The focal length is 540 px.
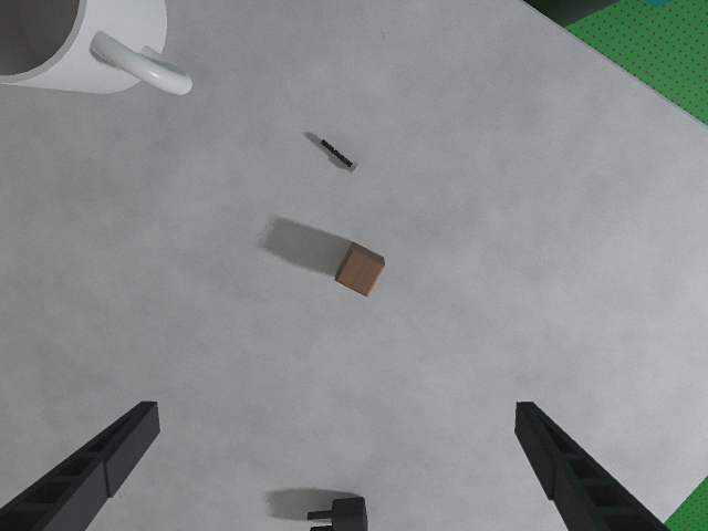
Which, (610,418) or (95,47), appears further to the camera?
(610,418)

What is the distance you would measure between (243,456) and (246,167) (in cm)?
20.1

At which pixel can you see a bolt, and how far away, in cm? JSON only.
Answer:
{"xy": [340, 156], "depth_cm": 31.9}

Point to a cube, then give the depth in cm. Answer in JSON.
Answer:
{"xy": [360, 269], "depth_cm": 31.9}

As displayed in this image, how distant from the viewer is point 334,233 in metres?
0.336

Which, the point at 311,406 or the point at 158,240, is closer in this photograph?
the point at 158,240

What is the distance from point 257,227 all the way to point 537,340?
0.194 metres

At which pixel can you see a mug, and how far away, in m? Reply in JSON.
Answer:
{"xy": [87, 40], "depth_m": 0.235}

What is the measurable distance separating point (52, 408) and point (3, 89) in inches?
8.32

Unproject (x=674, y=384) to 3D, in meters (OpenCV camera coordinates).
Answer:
(0.212, 0.079, 0.356)

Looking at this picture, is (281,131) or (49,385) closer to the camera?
(281,131)

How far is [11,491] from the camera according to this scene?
1.289 feet

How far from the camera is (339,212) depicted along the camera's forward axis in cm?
33.3

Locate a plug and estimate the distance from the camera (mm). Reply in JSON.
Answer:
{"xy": [343, 516], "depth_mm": 367}

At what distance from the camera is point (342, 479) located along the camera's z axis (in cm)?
38.2

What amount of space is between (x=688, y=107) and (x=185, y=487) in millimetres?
1076

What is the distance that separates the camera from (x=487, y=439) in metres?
0.371

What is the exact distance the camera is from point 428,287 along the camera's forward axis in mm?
344

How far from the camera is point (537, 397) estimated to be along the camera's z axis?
362 millimetres

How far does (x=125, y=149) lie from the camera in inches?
12.86

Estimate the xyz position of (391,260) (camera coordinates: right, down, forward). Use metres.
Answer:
(0.023, -0.003, 0.340)
